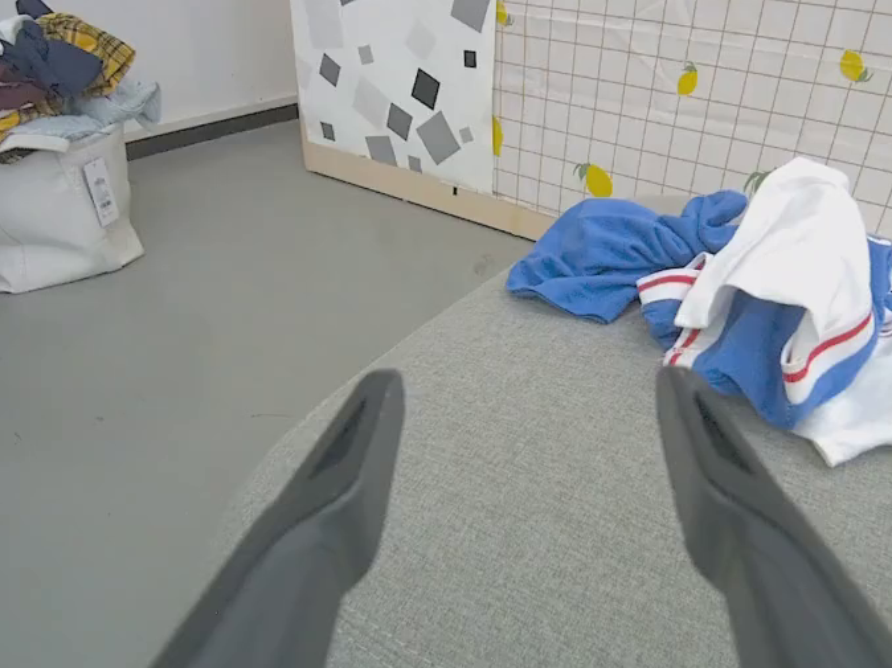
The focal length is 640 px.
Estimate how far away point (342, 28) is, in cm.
132.7
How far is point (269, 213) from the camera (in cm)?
140.6
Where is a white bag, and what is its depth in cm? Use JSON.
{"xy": [4, 218], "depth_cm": 101.0}
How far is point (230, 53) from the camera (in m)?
1.722
